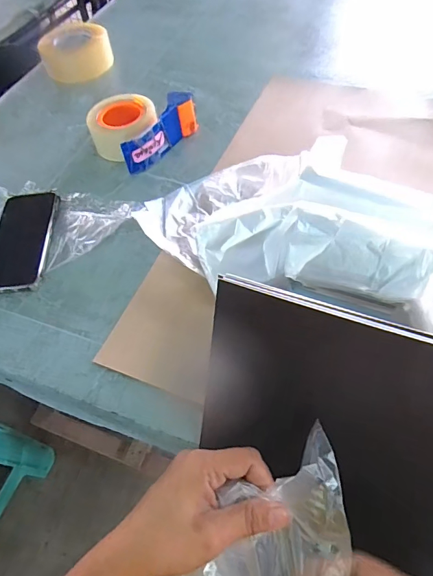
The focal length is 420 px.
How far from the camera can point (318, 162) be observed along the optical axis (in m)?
0.47

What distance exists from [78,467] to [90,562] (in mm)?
1123

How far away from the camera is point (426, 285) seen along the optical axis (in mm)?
366

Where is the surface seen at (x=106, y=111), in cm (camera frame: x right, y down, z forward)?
(-17.5, -28.1, 66.5)

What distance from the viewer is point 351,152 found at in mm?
629

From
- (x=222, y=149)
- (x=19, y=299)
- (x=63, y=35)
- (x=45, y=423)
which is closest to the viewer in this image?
(x=19, y=299)

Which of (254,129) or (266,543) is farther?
(254,129)

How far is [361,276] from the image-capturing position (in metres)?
0.40

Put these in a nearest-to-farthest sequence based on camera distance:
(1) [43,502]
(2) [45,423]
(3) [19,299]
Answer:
(3) [19,299] < (2) [45,423] < (1) [43,502]

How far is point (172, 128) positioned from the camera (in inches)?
26.35

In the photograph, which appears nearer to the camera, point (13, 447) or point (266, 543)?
point (266, 543)

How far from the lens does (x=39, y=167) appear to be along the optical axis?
693 mm

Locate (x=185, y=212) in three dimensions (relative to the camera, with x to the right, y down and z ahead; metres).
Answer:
(-0.043, -0.106, 0.585)

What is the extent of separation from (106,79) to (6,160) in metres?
0.28

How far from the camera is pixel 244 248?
454 mm

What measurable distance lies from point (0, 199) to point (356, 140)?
0.55 meters

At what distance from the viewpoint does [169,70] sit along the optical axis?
2.761ft

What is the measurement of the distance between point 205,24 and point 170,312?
2.505 feet

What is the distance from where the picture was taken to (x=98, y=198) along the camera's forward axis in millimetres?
629

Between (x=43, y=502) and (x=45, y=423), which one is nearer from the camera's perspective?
(x=45, y=423)

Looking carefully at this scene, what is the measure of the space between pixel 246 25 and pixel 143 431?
899 mm

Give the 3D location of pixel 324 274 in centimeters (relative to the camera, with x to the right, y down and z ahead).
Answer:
(10.6, -1.3, 41.1)

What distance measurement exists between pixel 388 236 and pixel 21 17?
159.6 cm
